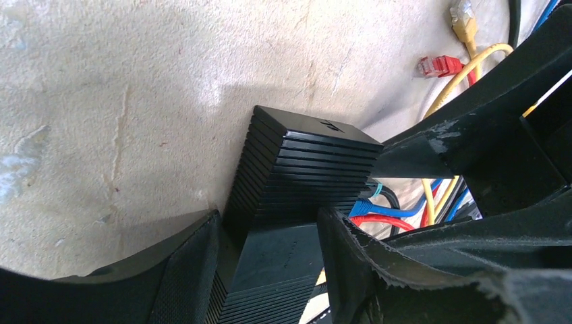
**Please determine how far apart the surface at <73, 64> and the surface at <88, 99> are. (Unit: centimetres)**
approx. 1.1 cm

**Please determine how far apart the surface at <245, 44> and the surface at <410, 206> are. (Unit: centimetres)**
approx. 24.8 cm

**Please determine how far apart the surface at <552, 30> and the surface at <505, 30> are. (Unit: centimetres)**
approx. 17.7 cm

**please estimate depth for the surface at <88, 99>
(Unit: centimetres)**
approx. 9.1 cm

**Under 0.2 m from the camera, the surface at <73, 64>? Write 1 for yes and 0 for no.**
1

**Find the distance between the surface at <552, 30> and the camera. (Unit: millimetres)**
approx. 125 mm

